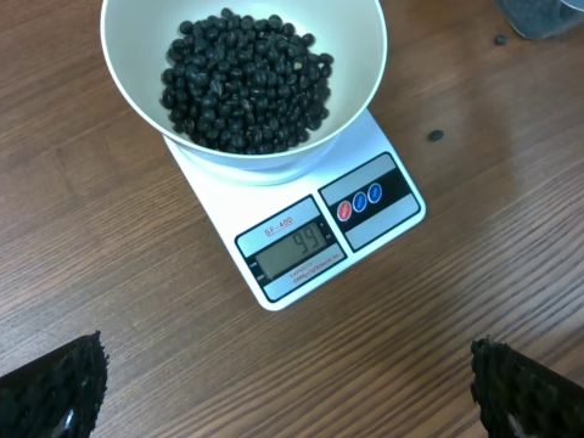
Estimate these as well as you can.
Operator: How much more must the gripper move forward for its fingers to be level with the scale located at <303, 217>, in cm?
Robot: 19.6 cm
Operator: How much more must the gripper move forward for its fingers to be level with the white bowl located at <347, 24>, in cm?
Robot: 23.5 cm
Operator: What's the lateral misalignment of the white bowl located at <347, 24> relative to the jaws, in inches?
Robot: right: 1.4 in
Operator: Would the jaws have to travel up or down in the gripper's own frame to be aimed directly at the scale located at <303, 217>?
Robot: down
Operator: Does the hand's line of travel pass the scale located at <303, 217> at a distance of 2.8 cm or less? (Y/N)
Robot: N
